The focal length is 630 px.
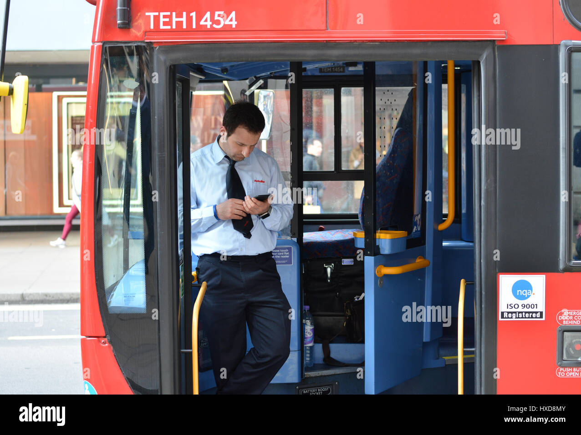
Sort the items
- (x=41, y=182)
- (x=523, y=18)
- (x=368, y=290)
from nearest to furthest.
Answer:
(x=523, y=18)
(x=368, y=290)
(x=41, y=182)

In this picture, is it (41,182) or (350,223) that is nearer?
(350,223)

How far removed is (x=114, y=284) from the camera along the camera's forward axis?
230 cm

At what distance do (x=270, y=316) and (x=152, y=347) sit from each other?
1060mm

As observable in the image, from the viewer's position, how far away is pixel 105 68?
2.23 metres

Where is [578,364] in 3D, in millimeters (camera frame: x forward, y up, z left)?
(2179, -511, -1003)

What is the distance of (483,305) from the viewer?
222 cm

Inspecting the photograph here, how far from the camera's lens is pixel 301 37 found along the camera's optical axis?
220cm

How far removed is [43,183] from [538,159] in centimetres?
1385

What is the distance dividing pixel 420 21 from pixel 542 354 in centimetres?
124

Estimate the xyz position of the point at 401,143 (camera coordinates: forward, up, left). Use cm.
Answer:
(375, 44, -66)

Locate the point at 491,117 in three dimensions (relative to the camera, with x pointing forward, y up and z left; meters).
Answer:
(2.19, 0.35, -0.70)

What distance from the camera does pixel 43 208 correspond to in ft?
47.5

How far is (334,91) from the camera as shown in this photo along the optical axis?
4.54 m

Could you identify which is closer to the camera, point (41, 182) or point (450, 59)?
point (450, 59)

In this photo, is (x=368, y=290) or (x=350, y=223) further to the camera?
(x=350, y=223)

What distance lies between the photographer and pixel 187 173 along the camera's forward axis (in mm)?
2704

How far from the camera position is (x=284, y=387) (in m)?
3.73

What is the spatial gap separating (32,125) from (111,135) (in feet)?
43.0

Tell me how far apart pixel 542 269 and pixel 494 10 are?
3.01 feet

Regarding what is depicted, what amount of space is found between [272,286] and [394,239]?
0.73 metres

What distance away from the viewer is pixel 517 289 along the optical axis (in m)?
2.19

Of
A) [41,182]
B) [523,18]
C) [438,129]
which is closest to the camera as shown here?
[523,18]
